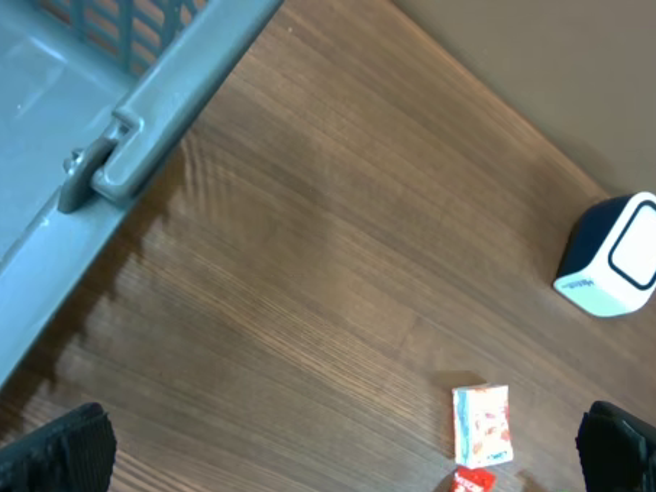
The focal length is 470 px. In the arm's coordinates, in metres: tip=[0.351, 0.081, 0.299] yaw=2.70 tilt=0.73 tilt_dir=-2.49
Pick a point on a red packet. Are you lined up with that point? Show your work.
Red packet: at (474, 479)
Going straight down, the gripper lands at: (201, 364)
Error right in the image ≈ 0.257 m
Error up in the image ≈ -0.110 m
Image right, in the arm's axes = (cos(yaw), sin(yaw)) = (cos(2.70), sin(2.70)) = (-0.904, 0.427)
Image up, in the arm's axes = (-sin(yaw), cos(yaw)) = (-0.427, -0.904)
Move = error right × image right + error up × image up = 0.257 × (-0.904, 0.427) + (-0.110) × (-0.427, -0.904) = (-0.185, 0.209) m
Target = tip + move = (0.351, 0.081) + (-0.185, 0.209) = (0.166, 0.290) m
Distance to move = √((-0.185)² + 0.209²) = 0.279 m
Lined up (within 0.02 m)? 0.279 ≥ 0.02, so no
